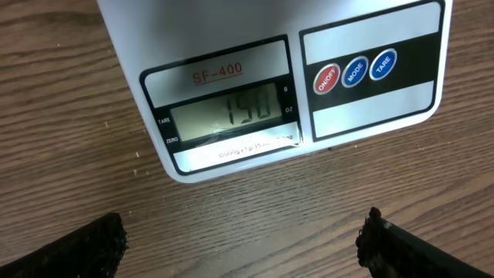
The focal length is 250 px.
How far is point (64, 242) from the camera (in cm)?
6.9
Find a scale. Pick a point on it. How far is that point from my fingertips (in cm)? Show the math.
Where the fingertips would meet: pixel (245, 228), depth ≈ 9.5 cm
Scale: pixel (270, 80), depth ≈ 11.7 cm
Ahead = object depth - fingertip depth = 11.7 - 9.5 = 2.2 cm
Right of the fingertips ≈ 1.1 cm
Down from the fingertips ≈ -6.1 cm
Distance = sqrt(ahead^2 + right^2 + down^2) = sqrt(2.2^2 + 1.1^2 + (-6.1)^2) = 6.6 cm
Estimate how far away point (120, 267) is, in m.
0.162
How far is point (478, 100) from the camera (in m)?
0.152
